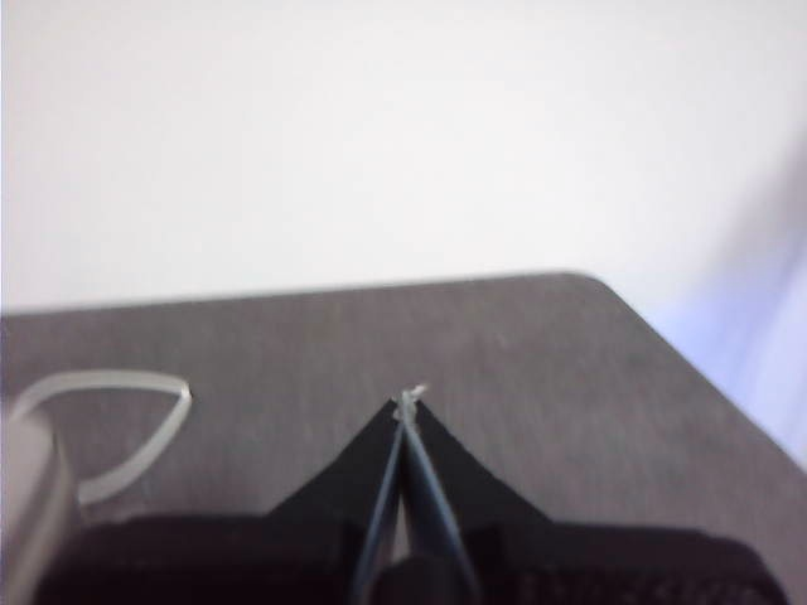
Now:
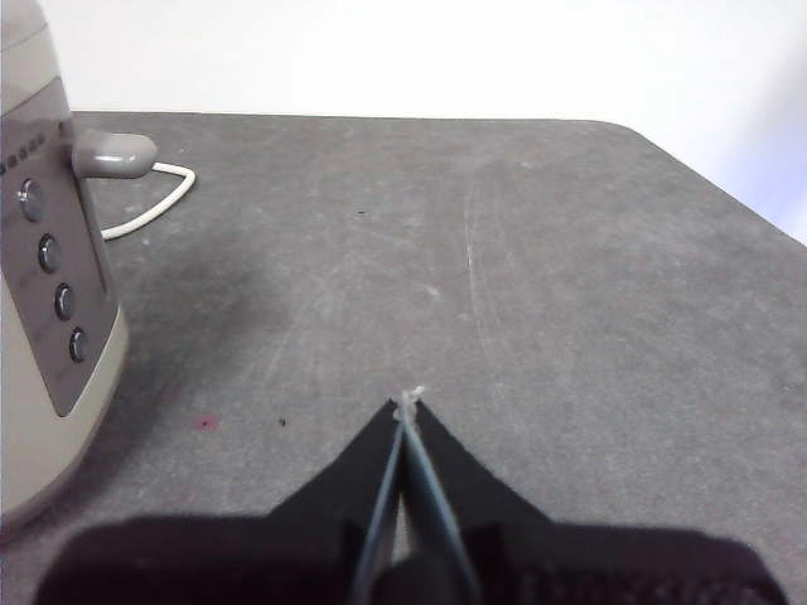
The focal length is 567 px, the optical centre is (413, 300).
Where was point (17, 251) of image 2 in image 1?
out of view
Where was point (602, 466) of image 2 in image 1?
out of view
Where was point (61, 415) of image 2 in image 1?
out of view
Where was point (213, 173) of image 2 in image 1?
[209, 384]
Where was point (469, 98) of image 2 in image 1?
[447, 265]
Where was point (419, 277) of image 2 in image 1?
hidden
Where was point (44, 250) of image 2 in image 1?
out of view
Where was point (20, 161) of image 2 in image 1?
out of view
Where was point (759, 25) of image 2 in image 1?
[711, 184]
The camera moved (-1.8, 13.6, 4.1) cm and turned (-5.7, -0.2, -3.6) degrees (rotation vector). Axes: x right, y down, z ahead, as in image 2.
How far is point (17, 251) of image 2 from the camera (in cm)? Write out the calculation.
Same point in image 1: out of view, so can't triangulate
Depth by eye ≈ 18.8 cm
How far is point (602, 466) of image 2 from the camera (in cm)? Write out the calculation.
Same point in image 1: out of view, so can't triangulate
Depth by eye ≈ 27.6 cm
